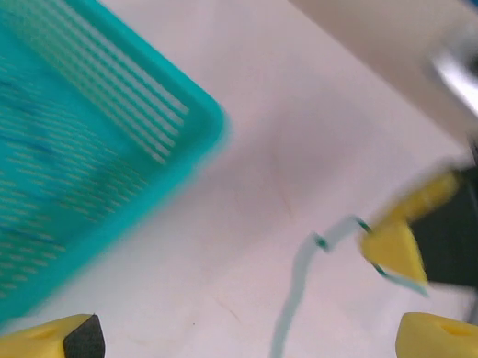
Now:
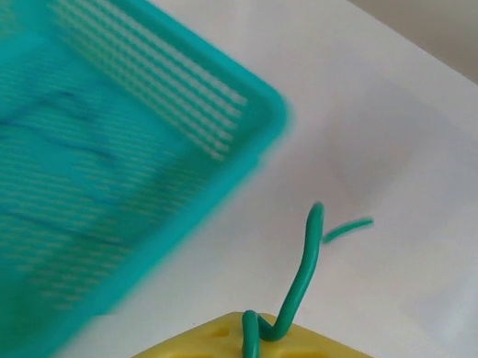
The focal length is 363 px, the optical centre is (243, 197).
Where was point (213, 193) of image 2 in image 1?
[143, 200]
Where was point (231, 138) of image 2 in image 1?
[172, 143]
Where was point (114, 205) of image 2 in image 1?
[49, 201]
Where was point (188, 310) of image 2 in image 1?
[118, 309]
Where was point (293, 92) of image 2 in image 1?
[241, 99]
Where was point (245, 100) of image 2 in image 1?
[187, 109]
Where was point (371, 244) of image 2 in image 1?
[301, 251]
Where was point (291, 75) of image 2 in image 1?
[241, 82]
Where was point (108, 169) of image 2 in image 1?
[46, 164]
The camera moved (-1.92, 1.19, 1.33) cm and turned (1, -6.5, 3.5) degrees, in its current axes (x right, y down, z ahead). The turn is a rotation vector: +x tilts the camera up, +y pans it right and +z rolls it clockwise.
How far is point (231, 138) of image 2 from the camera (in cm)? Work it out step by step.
In image 1: (172, 143)
Lens distortion: small
Without the rotation = (172, 143) rotated by (-1, 6.5, -3.5) degrees = (211, 153)
Parallax in x = 211 - 231 = -20 px
Pixels from centre = 211 - 243 = -32 px
Depth = (focal length * move right - pixels from centre * move ahead) / parallax = (363 * (-1.92) - (-32) * 1.33) / (-20) = (-696.96 - (-42.56)) / (-20) = -654.4 / (-20) = 32.7 cm
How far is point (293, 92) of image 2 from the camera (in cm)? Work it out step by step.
In image 1: (241, 99)
Lens distortion: small
Without the rotation = (241, 99) rotated by (-1, 6.5, -3.5) degrees = (276, 104)
Parallax in x = 276 - 293 = -17 px
Pixels from centre = 276 - 243 = 33 px
Depth = (focal length * move right - pixels from centre * move ahead) / parallax = (363 * (-1.92) - 33 * 1.33) / (-17) = (-696.96 - 43.89) / (-17) = -740.85 / (-17) = 43.6 cm
